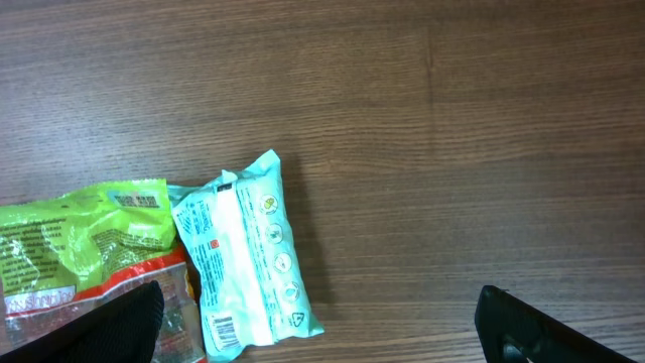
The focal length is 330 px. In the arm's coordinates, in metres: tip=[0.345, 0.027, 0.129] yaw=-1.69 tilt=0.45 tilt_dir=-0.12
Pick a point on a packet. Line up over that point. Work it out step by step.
Packet: pixel (88, 245)
Going straight down, the gripper lands at: (320, 234)
Offset right in the picture ~ -0.161 m
Offset up in the picture ~ -0.007 m
Picture right, in the arm's axes = (cos(yaw), sin(yaw)) = (cos(-1.69), sin(-1.69)) = (-0.119, -0.993)
Picture up, in the arm's axes = (-sin(yaw), cos(yaw)) = (0.993, -0.119)
Move = offset right * picture right + offset up * picture up = -0.161 * (-0.119, -0.993) + (-0.007) * (0.993, -0.119) = (0.012, 0.161) m
Target = tip + move = (0.345, 0.027) + (0.012, 0.161) = (0.357, 0.188) m
Length of the move = sqrt(0.012**2 + 0.161**2) = 0.161 m
Already lined up (within 0.02 m)? 0.161 >= 0.02, so no
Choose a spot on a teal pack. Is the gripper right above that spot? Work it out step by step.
Teal pack: pixel (229, 213)
Going straight down, the gripper lands at: (320, 234)
Offset right in the picture ~ -0.057 m
Offset up in the picture ~ 0.017 m
Picture right, in the arm's axes = (cos(yaw), sin(yaw)) = (cos(-1.69), sin(-1.69)) = (-0.119, -0.993)
Picture up, in the arm's axes = (-sin(yaw), cos(yaw)) = (0.993, -0.119)
Move = offset right * picture right + offset up * picture up = -0.057 * (-0.119, -0.993) + 0.017 * (0.993, -0.119) = (0.024, 0.055) m
Target = tip + move = (0.345, 0.027) + (0.024, 0.055) = (0.369, 0.082) m
Length of the move = sqrt(0.024**2 + 0.055**2) = 0.060 m
Lined up (within 0.02 m)? 0.060 >= 0.02, so no
